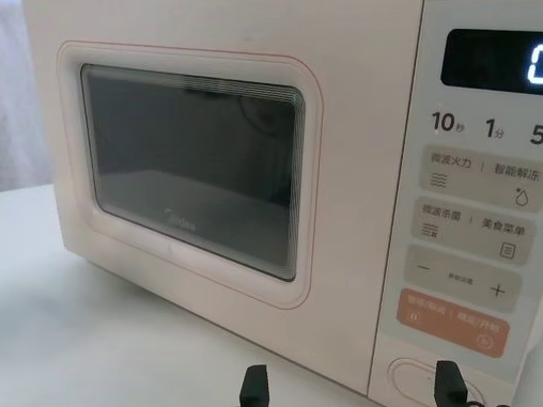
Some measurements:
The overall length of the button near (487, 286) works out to 2 inches.
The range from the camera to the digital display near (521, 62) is 7 inches.
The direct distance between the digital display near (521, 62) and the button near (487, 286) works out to 4 inches.
